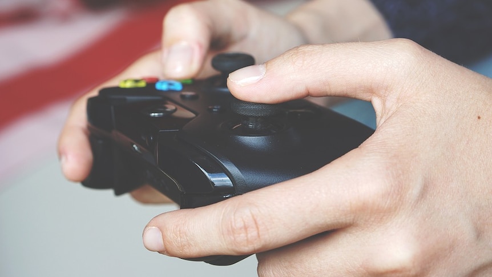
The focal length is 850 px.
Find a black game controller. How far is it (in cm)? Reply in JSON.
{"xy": [208, 140], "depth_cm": 26.3}
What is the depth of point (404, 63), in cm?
26.0
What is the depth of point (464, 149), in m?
0.256
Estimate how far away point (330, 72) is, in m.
0.262
